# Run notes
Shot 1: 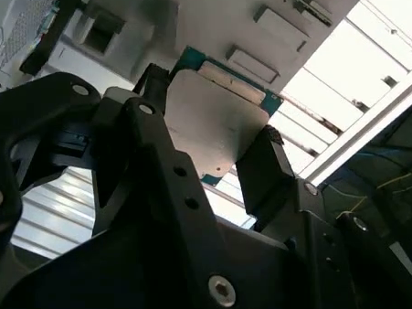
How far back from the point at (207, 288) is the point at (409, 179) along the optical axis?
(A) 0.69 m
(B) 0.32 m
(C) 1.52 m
(C) 1.52 m

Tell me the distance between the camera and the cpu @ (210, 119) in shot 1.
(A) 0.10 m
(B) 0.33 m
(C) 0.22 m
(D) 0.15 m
(D) 0.15 m

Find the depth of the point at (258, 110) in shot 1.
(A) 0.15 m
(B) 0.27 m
(A) 0.15 m

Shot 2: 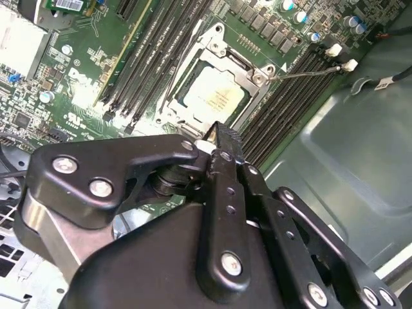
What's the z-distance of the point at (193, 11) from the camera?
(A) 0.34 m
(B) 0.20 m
(B) 0.20 m

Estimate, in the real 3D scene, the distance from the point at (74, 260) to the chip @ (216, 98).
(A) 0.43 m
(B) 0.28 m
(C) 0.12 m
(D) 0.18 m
(D) 0.18 m

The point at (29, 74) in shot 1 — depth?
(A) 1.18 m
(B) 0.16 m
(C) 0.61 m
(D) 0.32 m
(D) 0.32 m

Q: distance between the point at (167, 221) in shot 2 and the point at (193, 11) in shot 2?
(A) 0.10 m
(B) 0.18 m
(B) 0.18 m

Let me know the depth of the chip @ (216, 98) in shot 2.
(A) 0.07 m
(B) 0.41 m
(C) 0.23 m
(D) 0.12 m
(C) 0.23 m

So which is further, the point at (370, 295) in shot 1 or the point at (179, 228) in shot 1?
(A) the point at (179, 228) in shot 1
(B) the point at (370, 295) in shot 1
(B) the point at (370, 295) in shot 1

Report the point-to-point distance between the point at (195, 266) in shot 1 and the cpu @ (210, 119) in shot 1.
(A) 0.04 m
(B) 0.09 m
(B) 0.09 m

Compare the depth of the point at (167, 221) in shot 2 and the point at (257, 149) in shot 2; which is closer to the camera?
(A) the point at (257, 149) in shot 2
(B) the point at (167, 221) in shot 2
(B) the point at (167, 221) in shot 2

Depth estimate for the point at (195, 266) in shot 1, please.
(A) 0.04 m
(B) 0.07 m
(B) 0.07 m

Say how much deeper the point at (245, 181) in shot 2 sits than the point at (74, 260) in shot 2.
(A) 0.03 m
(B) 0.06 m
(B) 0.06 m

